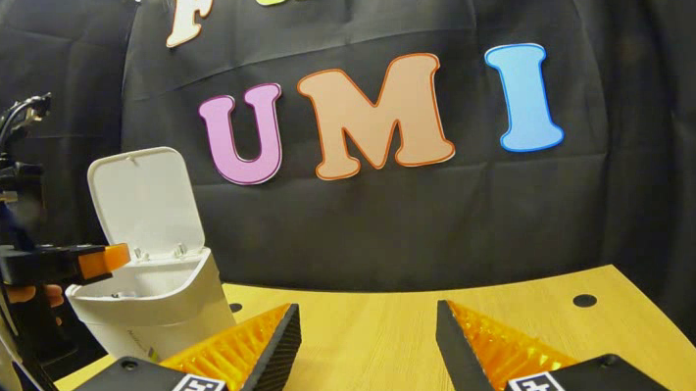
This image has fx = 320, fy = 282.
Prompt: Let me know whether the bare counter located at (370, 386) is farther from the camera than 20 cm. (Y/N)
Response: Y

Prompt: the spot at pixel (112, 66) vs the spot at pixel (422, 290), which is further away
Response: The spot at pixel (112, 66)

Prompt: What's the range from the camera to the spot at pixel (472, 229)?
Response: 69.2 cm

Prompt: Is the spot at pixel (417, 217) more in the foreground than the spot at pixel (559, 334)? (Y/N)
Response: N

Prompt: So how far is the bare counter located at (370, 386) from the spot at pixel (422, 290)?
Response: 38.5 cm

